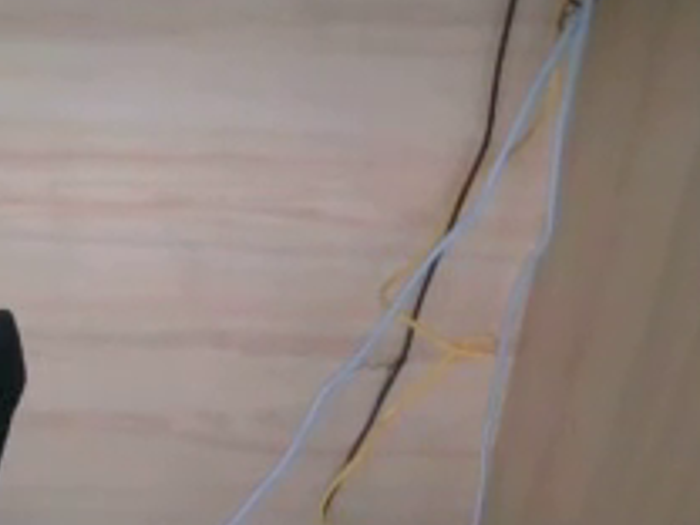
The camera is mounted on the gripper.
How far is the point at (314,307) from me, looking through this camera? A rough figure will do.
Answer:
~41 inches
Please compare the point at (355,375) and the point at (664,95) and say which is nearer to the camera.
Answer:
the point at (664,95)
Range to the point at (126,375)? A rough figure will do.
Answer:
~43 inches
